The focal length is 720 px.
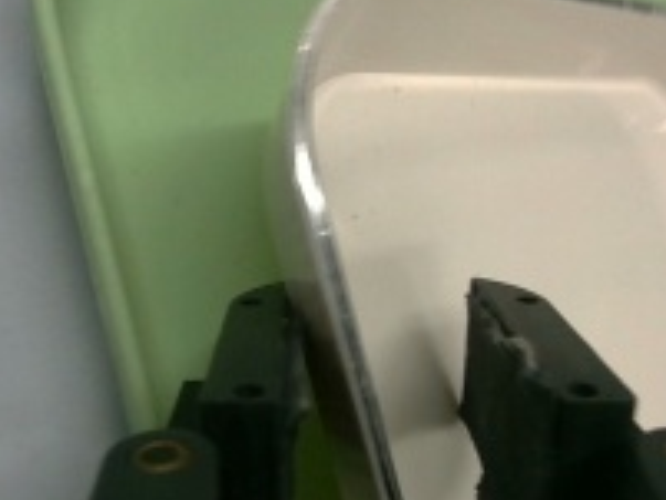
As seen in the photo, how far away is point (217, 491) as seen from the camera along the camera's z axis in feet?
0.204

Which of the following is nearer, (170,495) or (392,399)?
(170,495)

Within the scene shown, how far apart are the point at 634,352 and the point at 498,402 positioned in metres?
0.082

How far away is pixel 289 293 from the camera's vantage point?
10.1cm

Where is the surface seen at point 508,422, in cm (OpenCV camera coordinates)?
(2.1, 2.1, 8.5)

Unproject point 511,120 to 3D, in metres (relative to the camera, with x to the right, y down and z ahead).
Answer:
(0.037, -0.027, 0.151)

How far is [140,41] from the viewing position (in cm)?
12.7

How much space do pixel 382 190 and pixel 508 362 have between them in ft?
0.150

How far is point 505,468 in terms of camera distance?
0.287 ft

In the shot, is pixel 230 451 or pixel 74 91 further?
pixel 74 91

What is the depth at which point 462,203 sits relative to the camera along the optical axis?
5.28 inches

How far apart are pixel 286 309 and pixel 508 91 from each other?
0.268ft

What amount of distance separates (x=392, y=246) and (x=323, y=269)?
0.032 metres

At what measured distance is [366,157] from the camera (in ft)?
0.403

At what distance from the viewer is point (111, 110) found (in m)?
0.122

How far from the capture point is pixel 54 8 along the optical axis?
0.118 metres

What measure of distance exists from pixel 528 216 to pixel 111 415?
3.46 inches

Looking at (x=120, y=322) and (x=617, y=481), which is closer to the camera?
(x=617, y=481)

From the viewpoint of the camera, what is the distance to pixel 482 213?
137 mm

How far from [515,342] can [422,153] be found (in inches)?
2.12

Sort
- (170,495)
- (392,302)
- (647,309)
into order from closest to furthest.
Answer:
1. (170,495)
2. (392,302)
3. (647,309)

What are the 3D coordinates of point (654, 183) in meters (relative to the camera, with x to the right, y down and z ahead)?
(0.076, -0.016, 0.172)

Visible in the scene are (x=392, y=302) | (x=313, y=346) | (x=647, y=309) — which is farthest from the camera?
(x=647, y=309)
